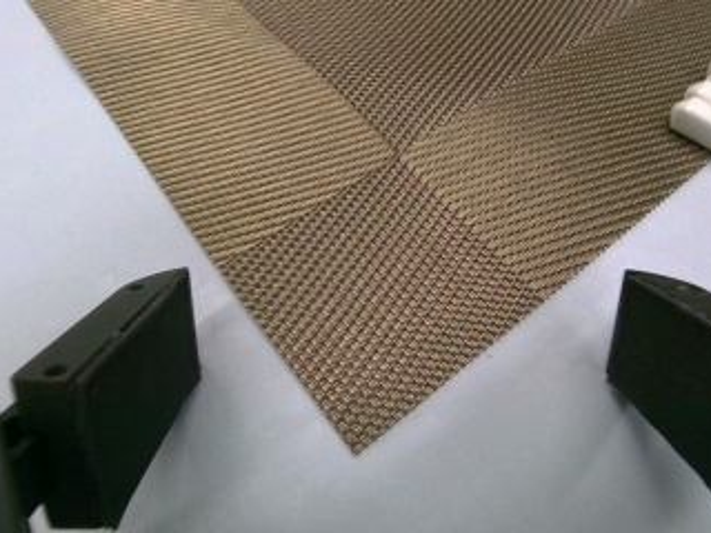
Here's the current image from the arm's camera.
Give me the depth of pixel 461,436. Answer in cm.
9.1 centimetres
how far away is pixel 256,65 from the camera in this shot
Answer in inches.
5.5 inches
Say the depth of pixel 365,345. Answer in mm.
101 millimetres
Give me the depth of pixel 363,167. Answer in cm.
12.2 centimetres
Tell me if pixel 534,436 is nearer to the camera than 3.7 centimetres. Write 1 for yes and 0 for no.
0
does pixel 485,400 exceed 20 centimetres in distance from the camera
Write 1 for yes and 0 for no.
0
